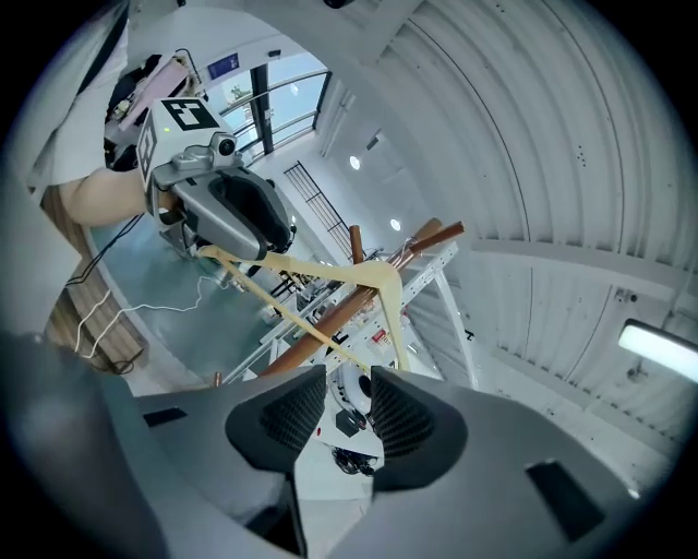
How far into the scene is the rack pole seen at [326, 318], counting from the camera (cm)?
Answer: 25.5
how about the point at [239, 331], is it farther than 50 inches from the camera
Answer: yes
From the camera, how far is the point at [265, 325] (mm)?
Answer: 2644
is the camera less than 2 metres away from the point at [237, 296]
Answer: no
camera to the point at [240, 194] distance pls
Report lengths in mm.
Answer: 154
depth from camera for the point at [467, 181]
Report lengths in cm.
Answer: 103.6
